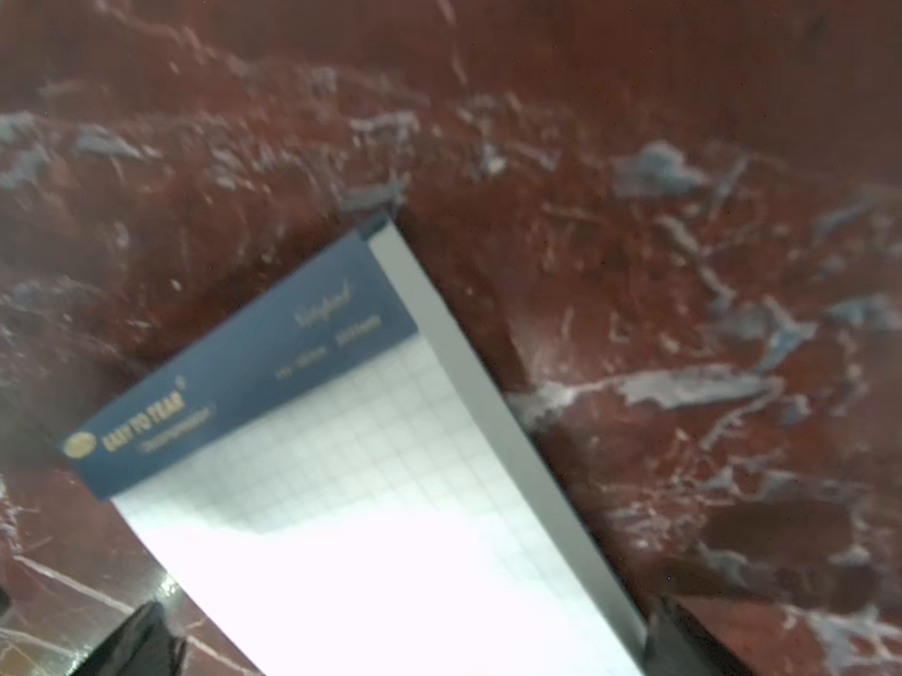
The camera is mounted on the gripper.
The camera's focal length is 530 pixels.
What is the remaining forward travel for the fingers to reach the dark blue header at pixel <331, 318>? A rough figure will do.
approximately 0.01 metres

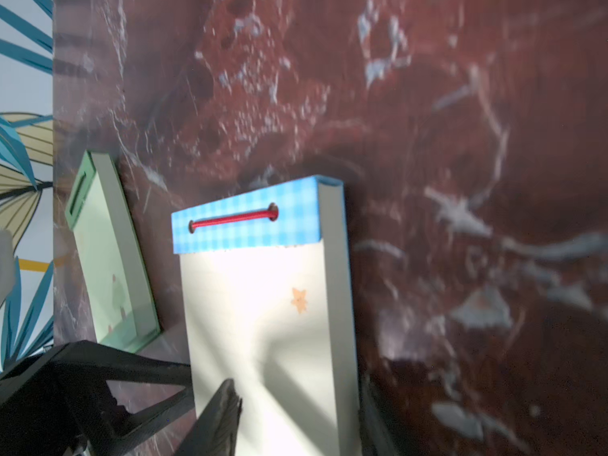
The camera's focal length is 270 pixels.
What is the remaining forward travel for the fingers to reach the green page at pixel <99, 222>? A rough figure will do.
approximately 0.14 metres

